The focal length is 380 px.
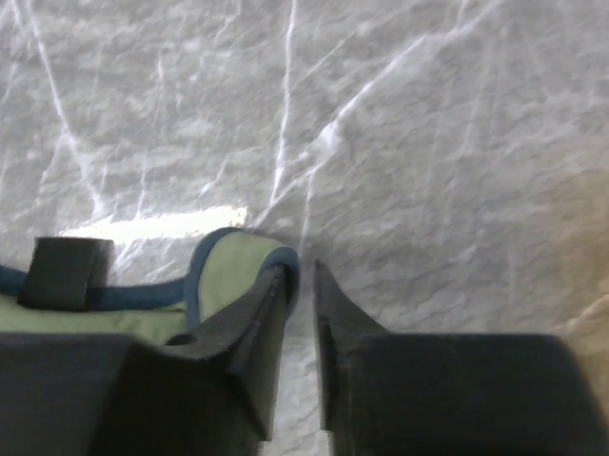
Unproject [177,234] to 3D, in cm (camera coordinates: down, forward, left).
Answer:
(0.5, 21.8, 7.8)

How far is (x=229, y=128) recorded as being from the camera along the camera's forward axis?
0.217m

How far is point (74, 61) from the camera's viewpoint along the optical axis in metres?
0.219

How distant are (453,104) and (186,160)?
15.8cm

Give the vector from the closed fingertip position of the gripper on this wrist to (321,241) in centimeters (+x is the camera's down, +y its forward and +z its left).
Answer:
(-0.9, 6.7, -1.0)

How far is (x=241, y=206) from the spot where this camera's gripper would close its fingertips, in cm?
8.2

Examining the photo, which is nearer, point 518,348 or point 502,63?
point 518,348

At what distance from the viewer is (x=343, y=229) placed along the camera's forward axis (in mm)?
216

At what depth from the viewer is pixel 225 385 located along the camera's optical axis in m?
0.054

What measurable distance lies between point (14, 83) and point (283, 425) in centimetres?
25.6

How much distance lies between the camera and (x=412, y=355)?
33mm

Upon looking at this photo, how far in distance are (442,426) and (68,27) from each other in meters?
0.278

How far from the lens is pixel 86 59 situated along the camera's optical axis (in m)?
0.219

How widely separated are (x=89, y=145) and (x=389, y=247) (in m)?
0.185

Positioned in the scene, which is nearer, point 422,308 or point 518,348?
point 518,348

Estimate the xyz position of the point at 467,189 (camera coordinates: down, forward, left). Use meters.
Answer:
(-0.021, 0.215, -0.090)

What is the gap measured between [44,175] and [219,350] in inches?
8.44

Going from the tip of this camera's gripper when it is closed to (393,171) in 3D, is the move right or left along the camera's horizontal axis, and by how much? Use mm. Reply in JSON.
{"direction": "right", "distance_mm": 52}

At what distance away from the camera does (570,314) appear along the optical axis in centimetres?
21.4

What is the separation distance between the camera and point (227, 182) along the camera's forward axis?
0.217m

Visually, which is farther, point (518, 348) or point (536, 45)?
point (536, 45)

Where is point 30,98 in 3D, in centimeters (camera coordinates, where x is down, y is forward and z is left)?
(-7.6, 21.9, 16.7)

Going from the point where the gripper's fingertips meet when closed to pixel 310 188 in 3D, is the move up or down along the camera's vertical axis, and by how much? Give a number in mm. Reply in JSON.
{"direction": "up", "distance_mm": 40}

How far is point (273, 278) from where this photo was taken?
0.125 m

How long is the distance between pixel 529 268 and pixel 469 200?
52mm
